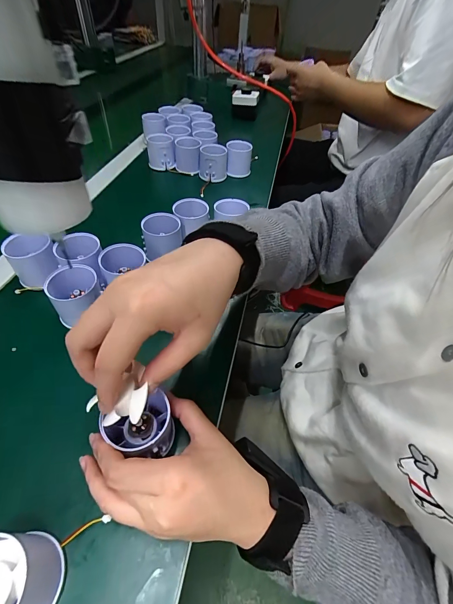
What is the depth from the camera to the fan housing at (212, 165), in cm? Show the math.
Edges: (212, 143), (212, 183)
Physical size across the line of sight: about 7.8 cm
Size in pixels = 183 - 143 = 40 px
Focal length: about 290 px
Depth = focal length * physical size / size in pixels = 290 * 7.8 / 40 = 56.5 cm
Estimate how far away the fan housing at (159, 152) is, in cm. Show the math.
Edges: (161, 133), (161, 171)
Physical size across the line of sight: about 7.9 cm
Size in pixels = 171 - 133 = 38 px
Depth = focal length * physical size / size in pixels = 290 * 7.9 / 38 = 60.3 cm
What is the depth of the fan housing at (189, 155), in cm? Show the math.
Edges: (188, 136), (186, 174)
Physical size across the line of sight: about 7.9 cm
Size in pixels = sqrt((188 - 186)^2 + (174 - 136)^2) = 38 px
Depth = focal length * physical size / size in pixels = 290 * 7.9 / 38 = 60.3 cm
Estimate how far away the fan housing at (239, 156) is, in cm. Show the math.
Edges: (239, 139), (239, 178)
Physical size across the line of sight: about 7.9 cm
Size in pixels = 178 - 139 = 39 px
Depth = focal length * physical size / size in pixels = 290 * 7.9 / 39 = 58.7 cm
